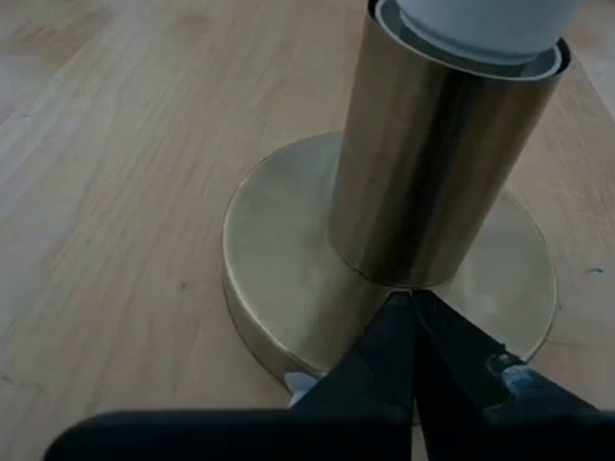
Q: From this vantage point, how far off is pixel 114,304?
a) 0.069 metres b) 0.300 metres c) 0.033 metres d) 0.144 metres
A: d
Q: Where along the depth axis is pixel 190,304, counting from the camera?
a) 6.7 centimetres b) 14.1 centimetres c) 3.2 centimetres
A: b
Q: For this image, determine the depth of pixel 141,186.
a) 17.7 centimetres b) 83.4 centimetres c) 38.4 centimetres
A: a
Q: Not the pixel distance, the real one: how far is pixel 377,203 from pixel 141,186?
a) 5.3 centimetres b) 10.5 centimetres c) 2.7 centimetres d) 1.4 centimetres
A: b
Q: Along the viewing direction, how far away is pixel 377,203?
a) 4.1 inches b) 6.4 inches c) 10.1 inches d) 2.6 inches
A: a
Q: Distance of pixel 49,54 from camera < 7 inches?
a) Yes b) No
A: b
